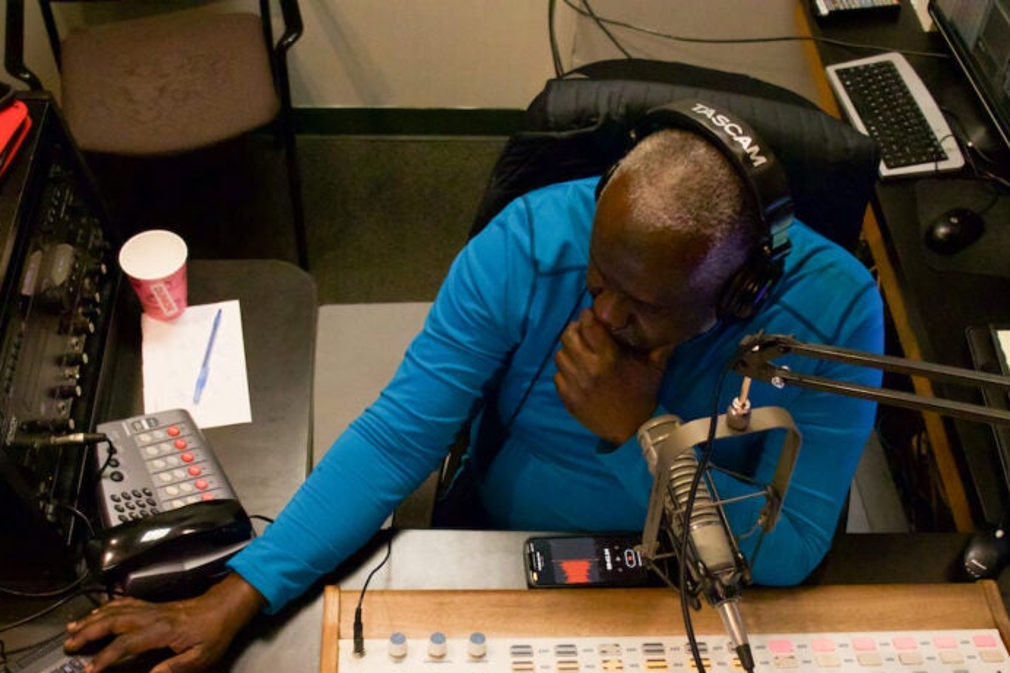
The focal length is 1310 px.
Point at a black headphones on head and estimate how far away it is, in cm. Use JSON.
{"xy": [753, 179], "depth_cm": 134.5}
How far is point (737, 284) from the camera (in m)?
1.401
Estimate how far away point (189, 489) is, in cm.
173.6
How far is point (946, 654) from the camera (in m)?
1.659
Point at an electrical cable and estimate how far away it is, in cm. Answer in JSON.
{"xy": [686, 555], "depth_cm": 137.2}
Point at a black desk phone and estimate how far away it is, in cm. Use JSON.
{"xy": [164, 508], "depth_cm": 172.4}
